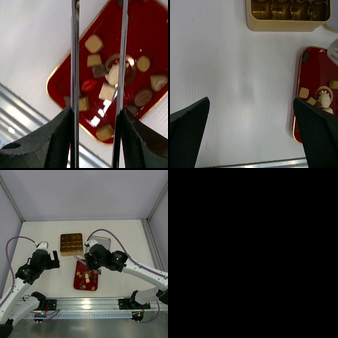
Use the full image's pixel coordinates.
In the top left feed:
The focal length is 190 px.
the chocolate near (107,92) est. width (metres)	0.027
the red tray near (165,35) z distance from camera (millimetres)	311
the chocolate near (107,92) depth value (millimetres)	328
